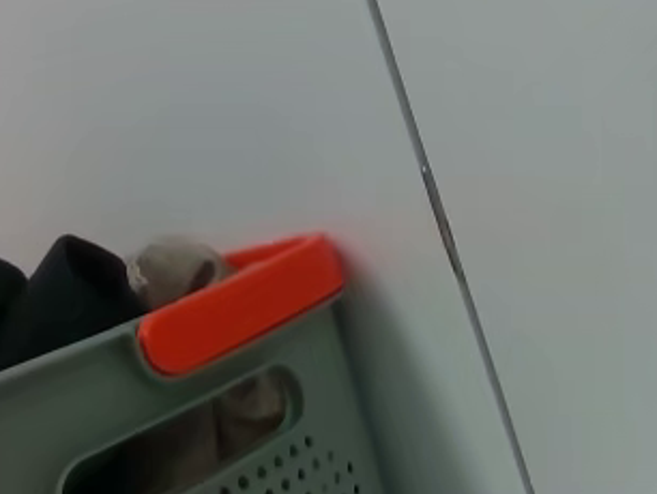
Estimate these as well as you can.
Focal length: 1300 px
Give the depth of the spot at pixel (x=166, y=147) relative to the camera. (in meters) 0.629 meters.
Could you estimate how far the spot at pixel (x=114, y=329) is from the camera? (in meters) 0.457 meters.
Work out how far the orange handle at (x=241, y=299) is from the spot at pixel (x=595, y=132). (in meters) 0.146 meters.
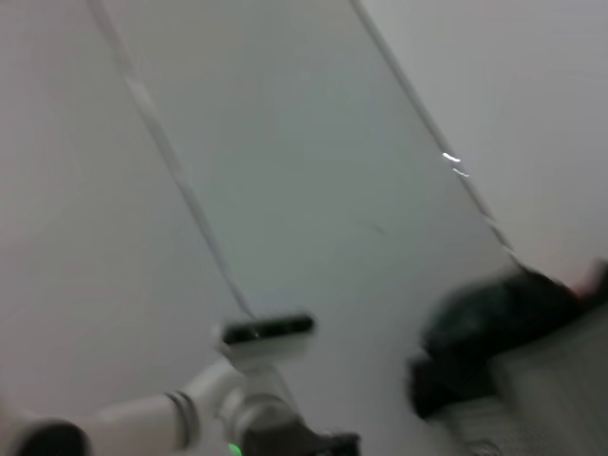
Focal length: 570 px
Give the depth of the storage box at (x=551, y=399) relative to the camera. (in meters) 0.498 meters.
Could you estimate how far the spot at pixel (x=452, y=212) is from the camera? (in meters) 0.891 meters.
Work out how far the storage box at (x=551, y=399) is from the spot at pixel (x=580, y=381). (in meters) 0.037 meters.
